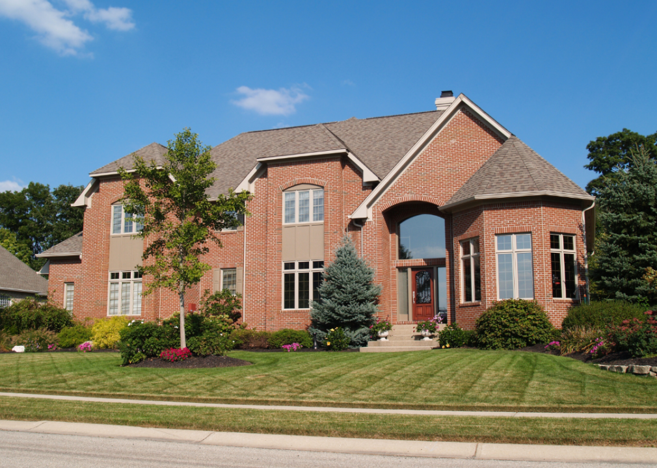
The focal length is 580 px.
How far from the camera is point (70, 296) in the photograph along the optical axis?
96.7ft

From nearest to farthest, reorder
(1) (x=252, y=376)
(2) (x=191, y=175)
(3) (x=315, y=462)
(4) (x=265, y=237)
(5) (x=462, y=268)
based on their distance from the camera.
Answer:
(3) (x=315, y=462)
(1) (x=252, y=376)
(2) (x=191, y=175)
(5) (x=462, y=268)
(4) (x=265, y=237)

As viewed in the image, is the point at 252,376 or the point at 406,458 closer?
the point at 406,458

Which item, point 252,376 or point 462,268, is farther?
point 462,268

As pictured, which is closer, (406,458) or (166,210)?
(406,458)

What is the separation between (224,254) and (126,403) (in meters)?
15.8

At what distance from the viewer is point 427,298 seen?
78.1ft

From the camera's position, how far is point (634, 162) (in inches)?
758

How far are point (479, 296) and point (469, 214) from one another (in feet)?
9.58

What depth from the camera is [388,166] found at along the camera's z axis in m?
25.2

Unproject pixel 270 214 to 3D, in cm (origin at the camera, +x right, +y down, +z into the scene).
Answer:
(-246, -82, 2497)

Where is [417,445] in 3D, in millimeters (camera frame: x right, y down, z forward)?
(1162, 2772, 7637)

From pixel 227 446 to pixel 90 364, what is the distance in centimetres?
1081

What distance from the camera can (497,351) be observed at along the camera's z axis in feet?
58.6

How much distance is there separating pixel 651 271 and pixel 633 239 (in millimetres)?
1389

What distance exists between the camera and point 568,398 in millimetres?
10133

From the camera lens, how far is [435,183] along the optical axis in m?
22.9

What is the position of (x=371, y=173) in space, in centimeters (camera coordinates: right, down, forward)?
(176, -244, 2369)

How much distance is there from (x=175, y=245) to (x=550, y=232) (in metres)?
12.3

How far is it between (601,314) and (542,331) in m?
1.91

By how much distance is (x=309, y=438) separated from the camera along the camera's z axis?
26.8 ft

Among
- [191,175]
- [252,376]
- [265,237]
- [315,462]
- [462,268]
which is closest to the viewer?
[315,462]

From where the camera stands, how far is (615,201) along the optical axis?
1884cm
